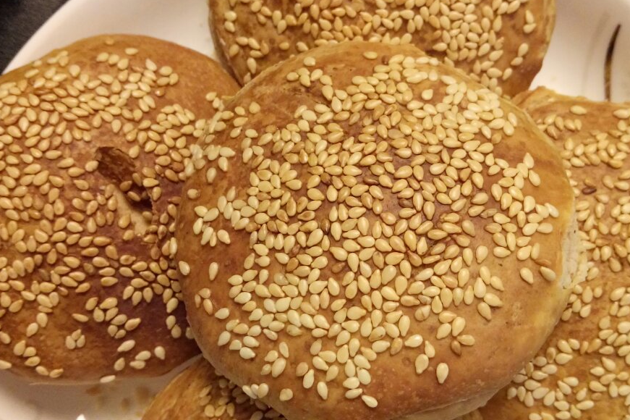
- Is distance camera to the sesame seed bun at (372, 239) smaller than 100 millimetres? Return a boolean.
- false
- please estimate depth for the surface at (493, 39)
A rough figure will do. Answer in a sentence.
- Measured from the camera, the surface at (493, 39) is 230 millimetres away.
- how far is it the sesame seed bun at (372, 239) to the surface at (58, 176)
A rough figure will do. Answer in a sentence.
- Measured point to point, the sesame seed bun at (372, 239) and the surface at (58, 176) are 69 millimetres apart.
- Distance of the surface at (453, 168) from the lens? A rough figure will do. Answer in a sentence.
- The distance between the lens and the surface at (453, 168) is 203 millimetres.
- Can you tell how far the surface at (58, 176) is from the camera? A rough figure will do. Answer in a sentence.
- The camera's distance to the surface at (58, 176) comes out to 221 millimetres.
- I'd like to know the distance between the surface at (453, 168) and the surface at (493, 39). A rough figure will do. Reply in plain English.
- Straight-line distance, the surface at (453, 168) to the surface at (493, 39): 40 millimetres.
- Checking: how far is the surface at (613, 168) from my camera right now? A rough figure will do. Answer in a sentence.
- The depth of the surface at (613, 168) is 226 millimetres.
